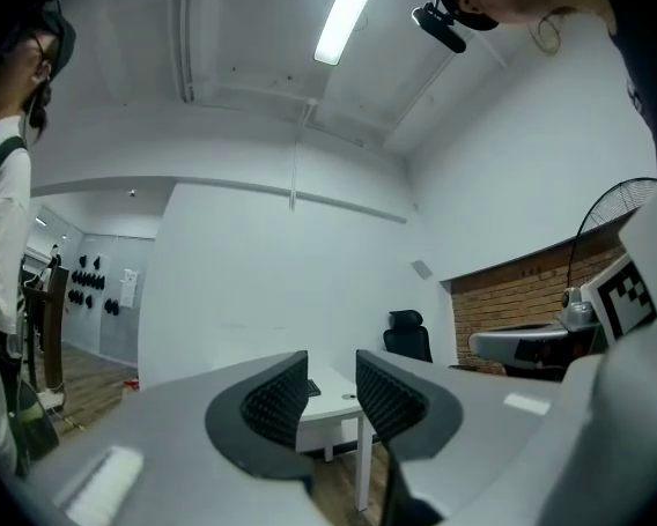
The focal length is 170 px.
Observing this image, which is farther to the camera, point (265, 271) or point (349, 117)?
point (349, 117)

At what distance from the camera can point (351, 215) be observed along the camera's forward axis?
162.4 centimetres

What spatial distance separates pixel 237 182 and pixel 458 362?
2.587 m

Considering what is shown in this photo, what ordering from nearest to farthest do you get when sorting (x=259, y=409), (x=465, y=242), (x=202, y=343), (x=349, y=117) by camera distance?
1. (x=259, y=409)
2. (x=202, y=343)
3. (x=465, y=242)
4. (x=349, y=117)

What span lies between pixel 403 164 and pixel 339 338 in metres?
2.390

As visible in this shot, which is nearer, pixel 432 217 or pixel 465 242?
pixel 465 242

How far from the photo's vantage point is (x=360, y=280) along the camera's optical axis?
1433 millimetres

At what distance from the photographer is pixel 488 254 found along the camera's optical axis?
1133 millimetres

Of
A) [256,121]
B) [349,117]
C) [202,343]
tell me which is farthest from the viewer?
[349,117]

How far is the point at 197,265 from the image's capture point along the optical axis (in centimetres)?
105.5

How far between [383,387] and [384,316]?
1444 mm

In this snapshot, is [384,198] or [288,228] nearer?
[288,228]

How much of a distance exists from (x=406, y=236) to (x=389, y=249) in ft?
1.126

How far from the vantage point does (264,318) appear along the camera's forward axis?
1.104 m

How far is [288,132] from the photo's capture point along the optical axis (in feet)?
5.454

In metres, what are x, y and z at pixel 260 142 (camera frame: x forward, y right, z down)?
(1.497, -0.680, -1.194)

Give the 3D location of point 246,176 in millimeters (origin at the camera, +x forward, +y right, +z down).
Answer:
(1331, -691, -732)

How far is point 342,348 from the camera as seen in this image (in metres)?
1.202

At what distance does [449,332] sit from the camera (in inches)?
55.96

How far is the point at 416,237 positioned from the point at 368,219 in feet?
2.024

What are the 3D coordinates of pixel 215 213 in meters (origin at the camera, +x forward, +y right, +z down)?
(1.203, -0.867, -0.384)

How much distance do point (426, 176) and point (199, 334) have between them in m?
2.708

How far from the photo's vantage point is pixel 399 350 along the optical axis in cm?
119.1
